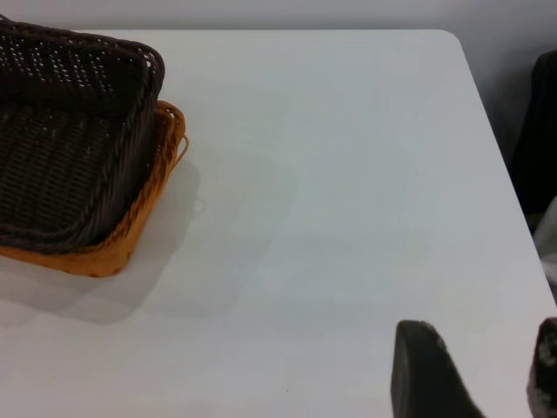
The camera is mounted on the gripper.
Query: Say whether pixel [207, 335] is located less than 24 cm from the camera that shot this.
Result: no
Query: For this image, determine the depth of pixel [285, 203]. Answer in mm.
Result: approx. 585 mm
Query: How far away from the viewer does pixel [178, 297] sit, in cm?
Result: approx. 52.1 cm
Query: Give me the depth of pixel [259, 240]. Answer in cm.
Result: approx. 55.8 cm
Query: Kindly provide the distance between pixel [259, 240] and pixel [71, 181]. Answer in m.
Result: approx. 0.196 m
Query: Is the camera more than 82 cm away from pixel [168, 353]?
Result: no
